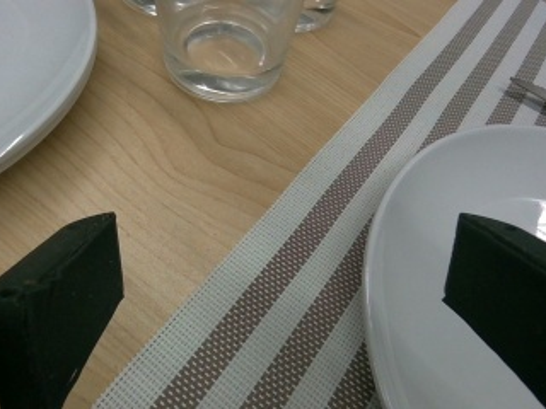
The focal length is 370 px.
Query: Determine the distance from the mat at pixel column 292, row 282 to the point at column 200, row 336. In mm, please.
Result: about 40 millimeters
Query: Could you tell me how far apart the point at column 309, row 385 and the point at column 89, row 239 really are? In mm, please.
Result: about 91 millimeters
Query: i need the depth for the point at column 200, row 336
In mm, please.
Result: about 128 millimeters
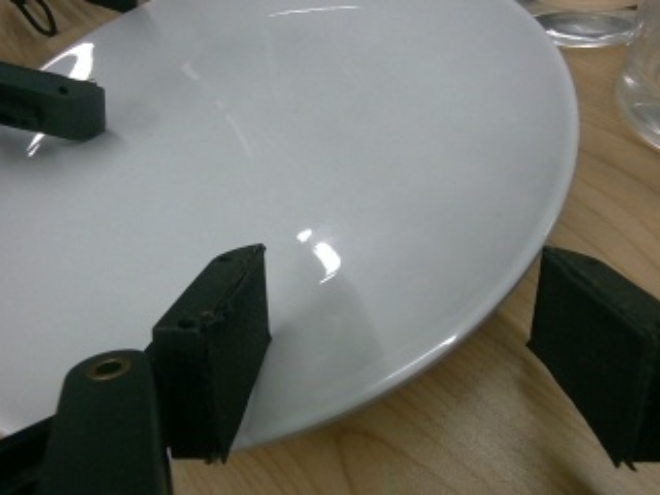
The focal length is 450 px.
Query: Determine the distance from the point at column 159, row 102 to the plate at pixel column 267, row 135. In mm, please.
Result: about 53 millimeters
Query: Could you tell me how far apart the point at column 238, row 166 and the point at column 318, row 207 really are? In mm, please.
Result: about 45 millimeters
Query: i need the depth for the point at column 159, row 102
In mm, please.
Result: about 189 millimeters
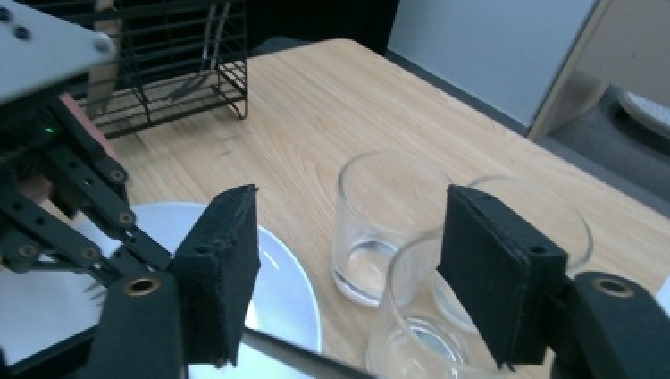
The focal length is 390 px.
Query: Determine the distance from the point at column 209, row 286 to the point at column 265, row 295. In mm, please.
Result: about 192 millimeters
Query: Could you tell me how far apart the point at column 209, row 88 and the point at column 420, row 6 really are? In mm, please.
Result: about 1479 millimeters
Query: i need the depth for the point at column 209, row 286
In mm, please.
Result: about 68 millimeters
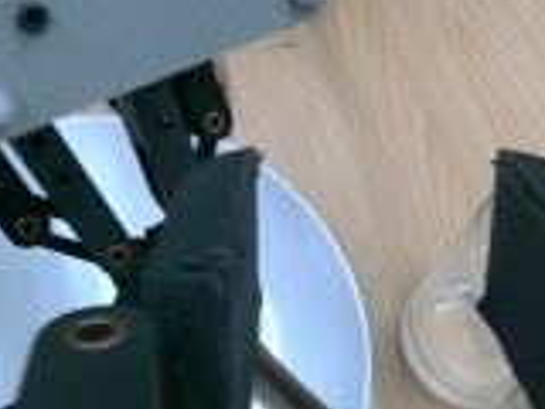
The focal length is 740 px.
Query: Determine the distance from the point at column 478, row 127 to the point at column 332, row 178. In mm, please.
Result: about 98 millimeters
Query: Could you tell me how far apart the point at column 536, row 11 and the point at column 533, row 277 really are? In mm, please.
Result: about 427 millimeters
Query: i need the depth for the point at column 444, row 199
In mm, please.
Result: about 378 millimeters
